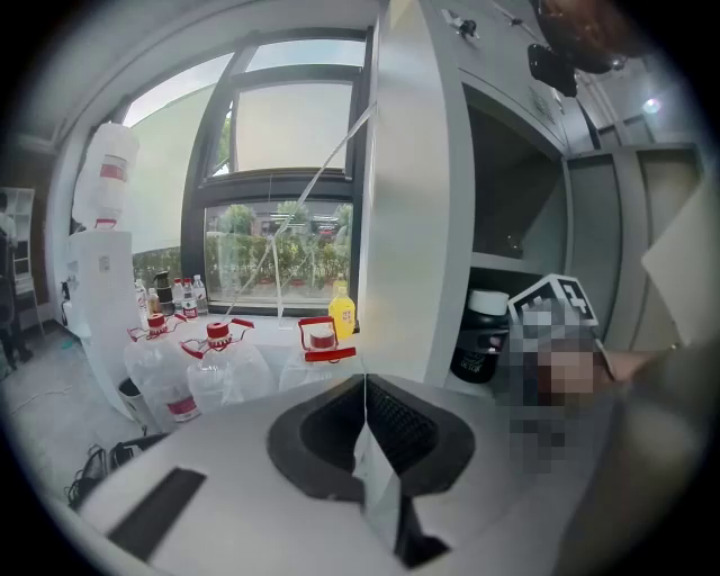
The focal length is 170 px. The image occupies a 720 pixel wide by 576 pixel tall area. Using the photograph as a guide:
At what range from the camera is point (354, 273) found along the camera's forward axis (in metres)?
0.802

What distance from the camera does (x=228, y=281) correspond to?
30.27 inches

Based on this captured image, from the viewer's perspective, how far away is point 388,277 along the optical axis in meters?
0.319

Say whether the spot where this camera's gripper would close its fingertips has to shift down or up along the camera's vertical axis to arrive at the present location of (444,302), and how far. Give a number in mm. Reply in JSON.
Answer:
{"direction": "up", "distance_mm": 42}

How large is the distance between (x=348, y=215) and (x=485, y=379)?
806mm

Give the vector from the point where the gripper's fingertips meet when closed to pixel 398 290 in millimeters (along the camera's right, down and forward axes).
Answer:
(48, -52, 152)

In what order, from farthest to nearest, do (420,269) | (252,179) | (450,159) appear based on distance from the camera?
(252,179) > (420,269) > (450,159)

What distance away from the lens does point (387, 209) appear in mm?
329

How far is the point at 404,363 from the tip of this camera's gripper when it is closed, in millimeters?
133

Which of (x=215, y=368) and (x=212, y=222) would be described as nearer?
(x=215, y=368)

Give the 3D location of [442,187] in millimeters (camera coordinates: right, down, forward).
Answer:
(76, -98, 138)

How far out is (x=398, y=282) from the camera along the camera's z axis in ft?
0.864

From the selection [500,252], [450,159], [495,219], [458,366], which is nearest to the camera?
[450,159]

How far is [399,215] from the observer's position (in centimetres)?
25.8

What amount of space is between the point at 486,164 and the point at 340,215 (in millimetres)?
633

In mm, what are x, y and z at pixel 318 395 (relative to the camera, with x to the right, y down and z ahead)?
(-22, 53, 75)

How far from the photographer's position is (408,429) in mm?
66

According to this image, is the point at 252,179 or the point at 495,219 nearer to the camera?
the point at 495,219

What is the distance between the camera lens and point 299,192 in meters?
0.699

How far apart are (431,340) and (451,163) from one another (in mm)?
170

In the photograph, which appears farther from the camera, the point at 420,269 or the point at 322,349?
the point at 322,349

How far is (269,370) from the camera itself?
41.4cm

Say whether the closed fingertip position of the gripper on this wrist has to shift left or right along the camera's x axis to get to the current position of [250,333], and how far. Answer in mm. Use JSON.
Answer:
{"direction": "left", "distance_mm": 441}

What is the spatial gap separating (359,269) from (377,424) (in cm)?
72.8

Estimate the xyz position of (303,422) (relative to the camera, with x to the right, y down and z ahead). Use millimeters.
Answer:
(-23, 52, 54)

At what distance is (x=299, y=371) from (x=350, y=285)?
1.690ft

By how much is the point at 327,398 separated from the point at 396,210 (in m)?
0.288
